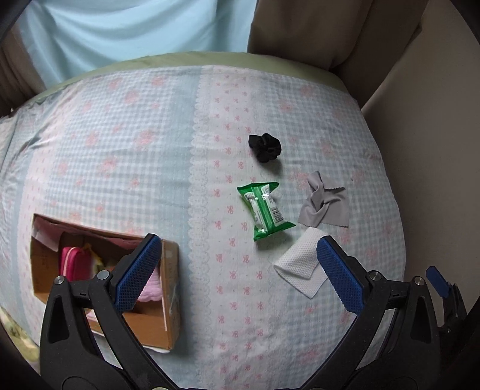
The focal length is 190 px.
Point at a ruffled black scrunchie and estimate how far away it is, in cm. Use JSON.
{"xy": [265, 146], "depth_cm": 35.3}
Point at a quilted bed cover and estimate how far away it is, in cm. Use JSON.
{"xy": [140, 151], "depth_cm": 35.7}
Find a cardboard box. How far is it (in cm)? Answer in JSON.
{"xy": [154, 322], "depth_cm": 22.3}
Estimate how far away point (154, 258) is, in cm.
9.9
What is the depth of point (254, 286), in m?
0.295
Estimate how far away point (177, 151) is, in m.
0.368
